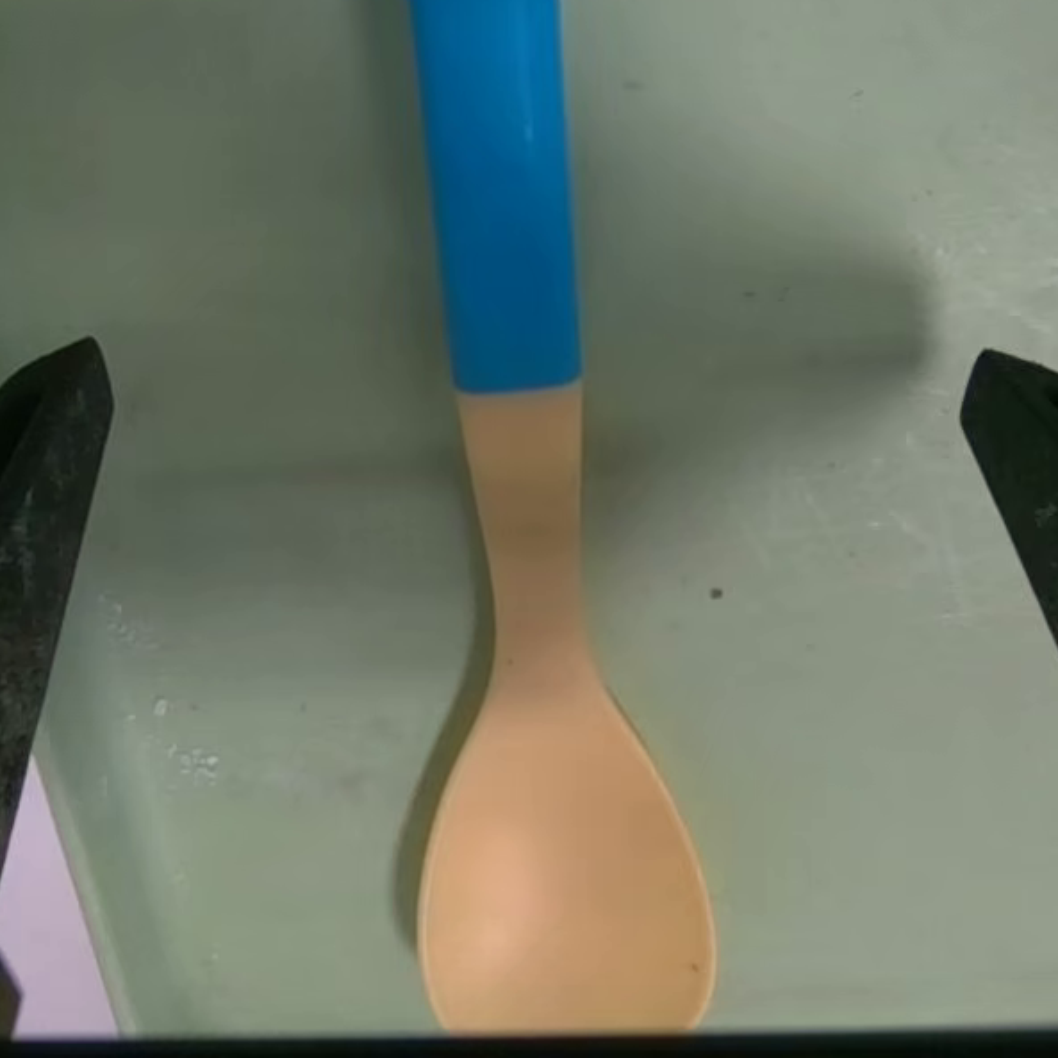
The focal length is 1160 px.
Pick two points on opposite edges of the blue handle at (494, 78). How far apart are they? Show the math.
Real span ≈ 1.4 cm
Endpoints: (420, 85), (560, 72)
Apparent span = √((560 - 420)² + (85 - 72)²) = 141 px
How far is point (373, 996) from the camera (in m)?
0.174
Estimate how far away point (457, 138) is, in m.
0.114
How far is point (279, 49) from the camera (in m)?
0.127
